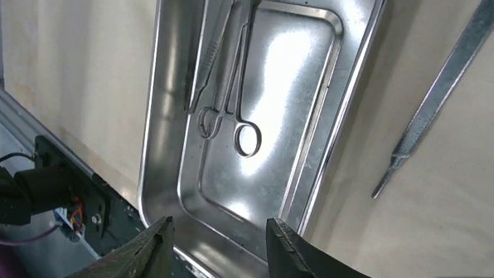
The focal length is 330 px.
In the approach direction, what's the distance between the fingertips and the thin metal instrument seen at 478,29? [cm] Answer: 8.0
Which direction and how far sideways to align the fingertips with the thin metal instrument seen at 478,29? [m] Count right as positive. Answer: 0.130
